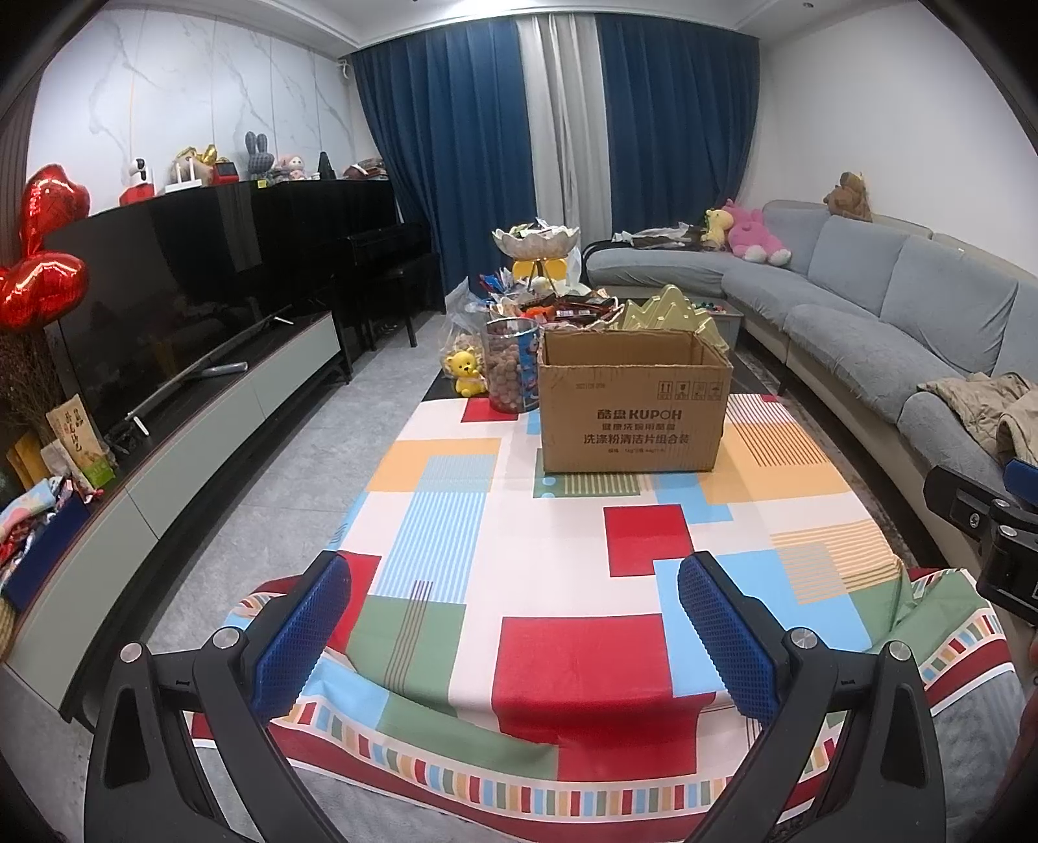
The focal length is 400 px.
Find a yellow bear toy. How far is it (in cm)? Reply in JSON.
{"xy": [470, 384], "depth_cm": 73.6}
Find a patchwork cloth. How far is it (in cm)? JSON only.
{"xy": [513, 671], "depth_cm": 30.6}
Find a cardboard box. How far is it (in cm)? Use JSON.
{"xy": [625, 399], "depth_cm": 45.1}
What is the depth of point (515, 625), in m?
0.347
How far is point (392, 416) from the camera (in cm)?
159.1
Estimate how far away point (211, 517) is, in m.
1.092
